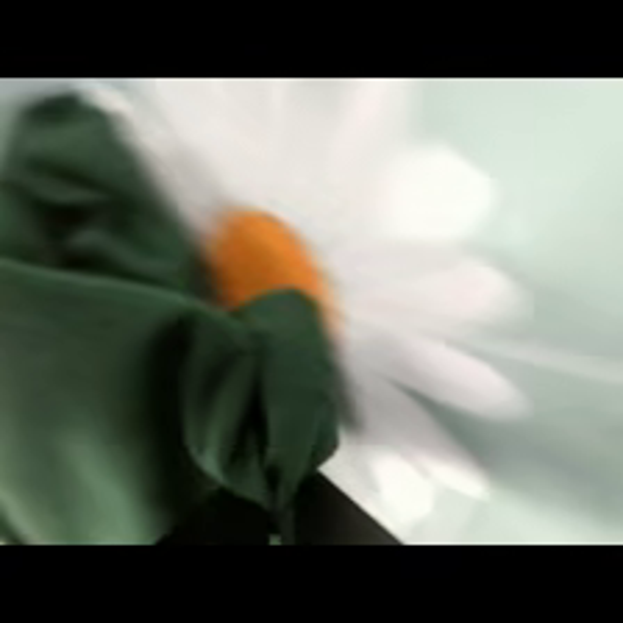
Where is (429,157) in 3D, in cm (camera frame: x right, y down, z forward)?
(3.0, -3.5, 11.8)

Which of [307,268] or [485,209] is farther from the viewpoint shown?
[307,268]

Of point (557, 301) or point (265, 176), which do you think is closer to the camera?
point (557, 301)

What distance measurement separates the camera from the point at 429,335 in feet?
0.46

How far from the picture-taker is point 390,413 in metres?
0.16

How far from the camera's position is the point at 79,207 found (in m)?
0.18

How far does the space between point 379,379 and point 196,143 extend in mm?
75

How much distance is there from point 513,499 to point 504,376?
3.2 centimetres

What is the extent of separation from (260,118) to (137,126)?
45 mm

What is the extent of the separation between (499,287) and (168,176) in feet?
0.31

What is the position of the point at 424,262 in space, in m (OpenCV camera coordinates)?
(0.032, -0.017, 0.132)

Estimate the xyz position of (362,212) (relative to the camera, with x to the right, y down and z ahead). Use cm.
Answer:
(2.0, -2.9, 13.7)

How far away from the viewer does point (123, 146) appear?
0.18 meters

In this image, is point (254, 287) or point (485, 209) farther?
point (254, 287)

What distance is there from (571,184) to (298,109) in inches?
2.33

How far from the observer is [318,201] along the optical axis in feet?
0.47

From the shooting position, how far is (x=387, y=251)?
0.14m

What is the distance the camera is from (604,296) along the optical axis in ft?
0.36

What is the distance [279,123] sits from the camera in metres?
0.14

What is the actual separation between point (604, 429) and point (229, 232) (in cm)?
9.9

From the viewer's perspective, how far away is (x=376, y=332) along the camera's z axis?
150 millimetres
